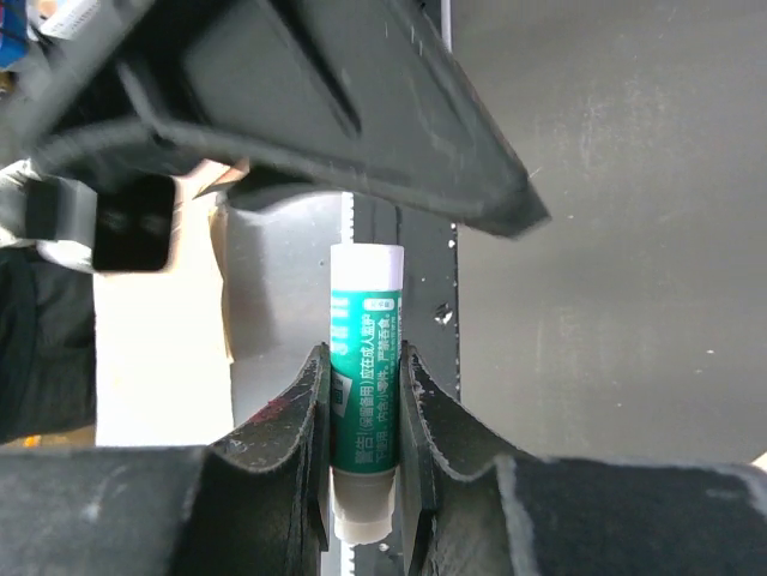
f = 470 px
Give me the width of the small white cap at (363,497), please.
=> 1.6 centimeters
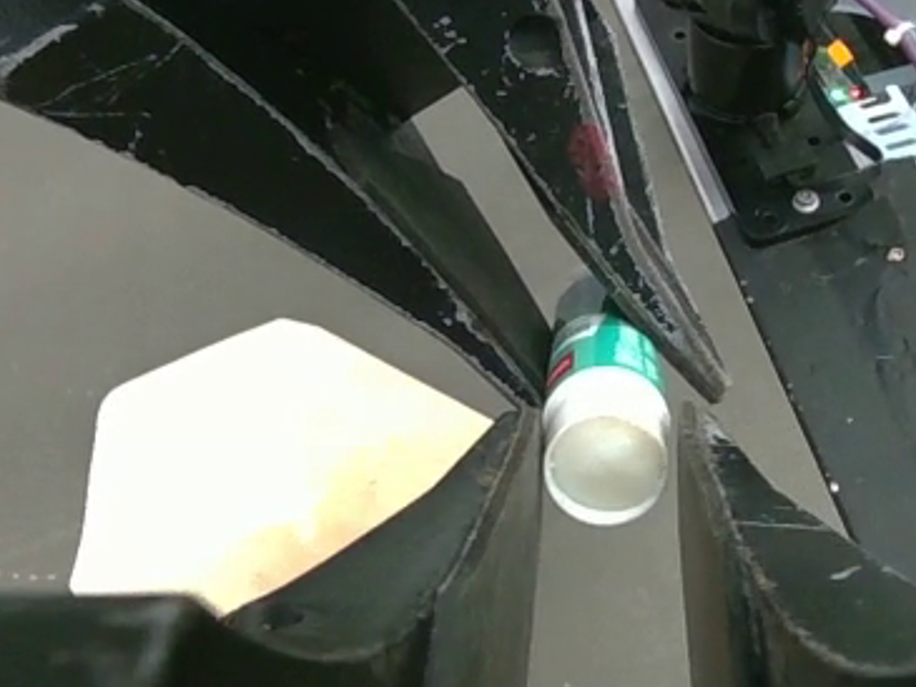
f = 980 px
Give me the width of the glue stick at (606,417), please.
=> 1.8 centimeters
